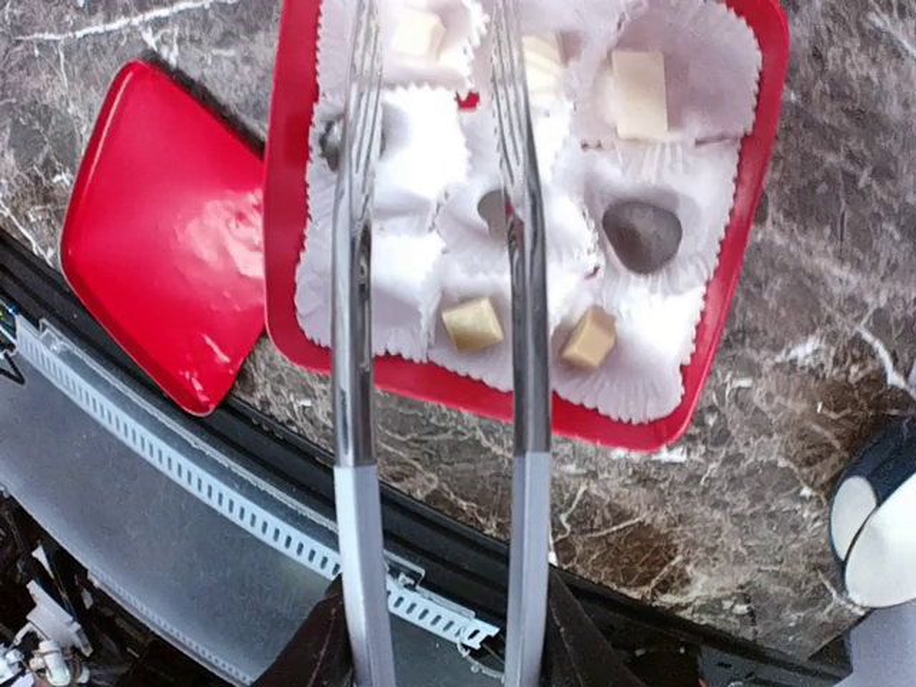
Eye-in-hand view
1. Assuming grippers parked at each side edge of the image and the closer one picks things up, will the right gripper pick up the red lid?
No
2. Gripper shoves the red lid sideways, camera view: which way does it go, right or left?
Left
